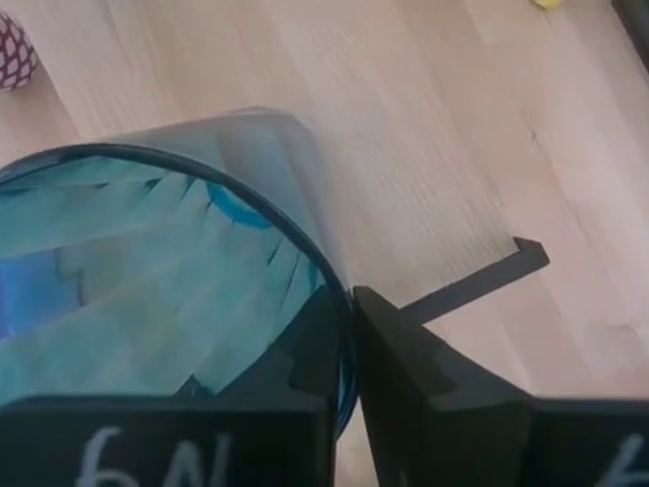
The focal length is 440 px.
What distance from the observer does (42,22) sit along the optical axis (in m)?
0.410

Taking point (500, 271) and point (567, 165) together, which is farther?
point (567, 165)

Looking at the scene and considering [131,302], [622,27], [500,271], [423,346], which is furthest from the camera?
[622,27]

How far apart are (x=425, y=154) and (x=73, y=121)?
0.352m

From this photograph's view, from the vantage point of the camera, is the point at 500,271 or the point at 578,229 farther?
the point at 578,229

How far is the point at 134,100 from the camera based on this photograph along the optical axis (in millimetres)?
407

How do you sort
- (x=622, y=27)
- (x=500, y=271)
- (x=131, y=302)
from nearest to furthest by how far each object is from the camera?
1. (x=131, y=302)
2. (x=500, y=271)
3. (x=622, y=27)

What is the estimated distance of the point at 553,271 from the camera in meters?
0.384

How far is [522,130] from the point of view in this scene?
37.9 centimetres

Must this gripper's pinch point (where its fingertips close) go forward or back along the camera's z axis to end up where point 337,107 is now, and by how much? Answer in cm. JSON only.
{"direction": "forward", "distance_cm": 28.1}

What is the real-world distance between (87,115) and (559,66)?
0.430 meters

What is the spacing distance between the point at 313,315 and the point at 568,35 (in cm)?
39.8

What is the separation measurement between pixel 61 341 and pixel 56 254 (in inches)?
0.97

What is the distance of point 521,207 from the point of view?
0.382 metres

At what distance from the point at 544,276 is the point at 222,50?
0.350 metres

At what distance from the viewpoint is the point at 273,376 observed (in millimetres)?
62

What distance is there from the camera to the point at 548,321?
15.20 inches

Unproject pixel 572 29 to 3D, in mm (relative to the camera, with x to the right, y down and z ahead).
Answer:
(206, -178, 371)

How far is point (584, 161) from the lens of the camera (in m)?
0.376

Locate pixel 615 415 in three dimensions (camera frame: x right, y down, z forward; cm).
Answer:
(2.3, 1.4, 3.5)

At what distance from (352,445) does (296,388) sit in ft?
1.264

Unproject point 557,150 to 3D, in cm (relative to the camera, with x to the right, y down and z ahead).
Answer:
(19.6, -7.8, 37.7)

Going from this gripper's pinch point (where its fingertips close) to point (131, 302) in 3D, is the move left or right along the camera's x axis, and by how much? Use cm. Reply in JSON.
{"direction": "left", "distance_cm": 6.6}

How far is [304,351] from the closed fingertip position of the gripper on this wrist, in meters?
0.040

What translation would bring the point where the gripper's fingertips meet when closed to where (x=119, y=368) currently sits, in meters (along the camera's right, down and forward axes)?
(-0.065, 0.019, 0.016)

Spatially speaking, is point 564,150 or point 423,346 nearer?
point 423,346

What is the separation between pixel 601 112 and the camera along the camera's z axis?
37.3 cm
